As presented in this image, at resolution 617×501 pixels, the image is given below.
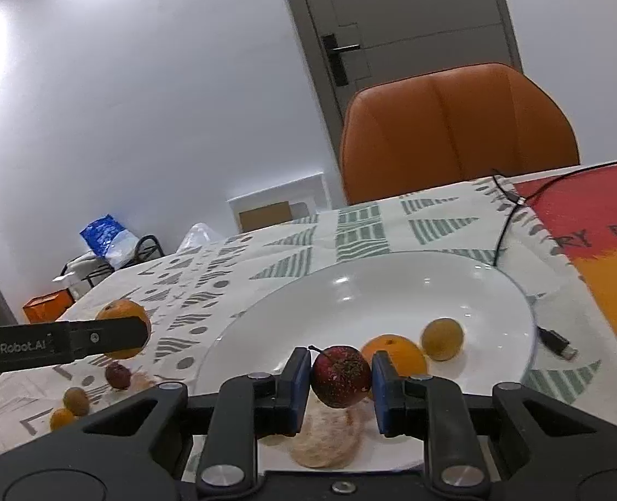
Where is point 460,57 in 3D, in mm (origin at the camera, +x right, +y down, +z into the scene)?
(606, -801, 1464)

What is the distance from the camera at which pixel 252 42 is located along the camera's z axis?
1.571m

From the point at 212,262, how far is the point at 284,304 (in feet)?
0.856

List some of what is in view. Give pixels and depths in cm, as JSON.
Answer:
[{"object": "small red fruit", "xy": [340, 374], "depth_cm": 11.6}, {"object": "white plate", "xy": [387, 298], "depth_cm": 29.6}]

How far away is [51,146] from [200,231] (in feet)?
3.483

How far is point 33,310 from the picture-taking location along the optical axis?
219.7 cm

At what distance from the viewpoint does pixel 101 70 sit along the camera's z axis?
1685 millimetres

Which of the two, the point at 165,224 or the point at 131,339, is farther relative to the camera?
the point at 165,224

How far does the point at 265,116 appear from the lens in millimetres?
1696

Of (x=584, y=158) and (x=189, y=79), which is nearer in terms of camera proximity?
(x=584, y=158)

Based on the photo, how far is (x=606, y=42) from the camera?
75.1cm

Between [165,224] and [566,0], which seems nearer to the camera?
[566,0]

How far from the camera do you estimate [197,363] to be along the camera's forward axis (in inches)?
12.89

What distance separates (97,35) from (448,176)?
5.972 feet

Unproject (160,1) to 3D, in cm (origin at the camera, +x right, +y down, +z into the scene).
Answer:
(-70.0, -113.2, 152.5)

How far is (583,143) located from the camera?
3.612 feet

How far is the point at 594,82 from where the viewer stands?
2.959 ft

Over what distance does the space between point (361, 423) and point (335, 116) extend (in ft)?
5.247
